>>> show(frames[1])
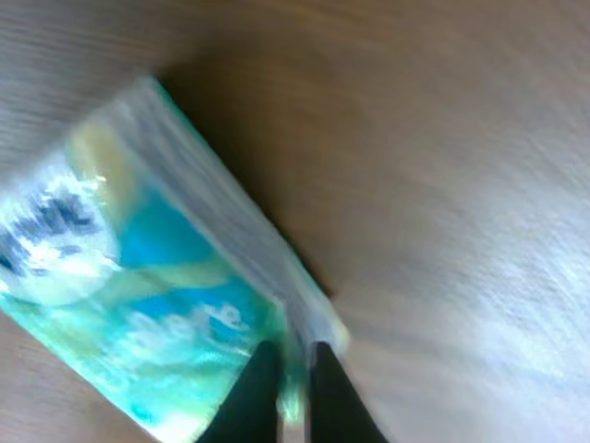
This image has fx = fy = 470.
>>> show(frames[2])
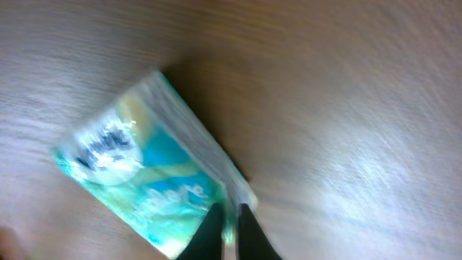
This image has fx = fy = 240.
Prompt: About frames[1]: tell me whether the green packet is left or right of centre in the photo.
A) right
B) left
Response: B

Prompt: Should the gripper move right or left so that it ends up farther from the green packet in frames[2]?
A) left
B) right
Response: B

